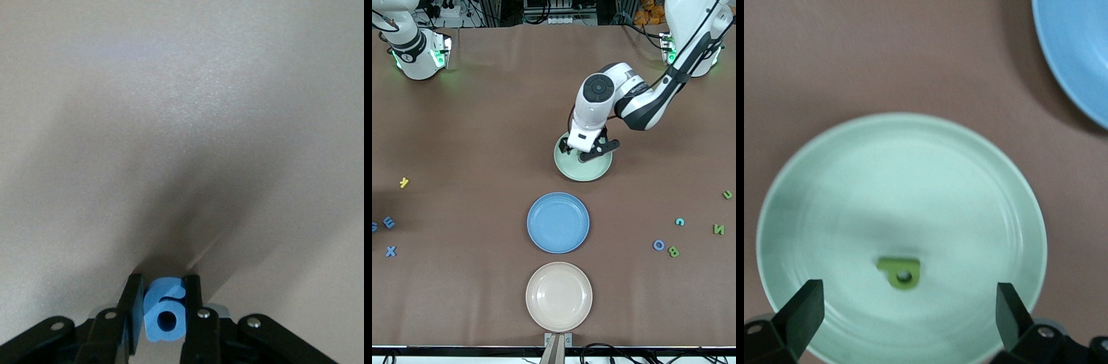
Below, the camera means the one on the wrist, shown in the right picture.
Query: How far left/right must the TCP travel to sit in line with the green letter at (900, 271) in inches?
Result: 0.4 inches to the left
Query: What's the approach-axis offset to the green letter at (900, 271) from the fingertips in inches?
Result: Approx. 2.2 inches
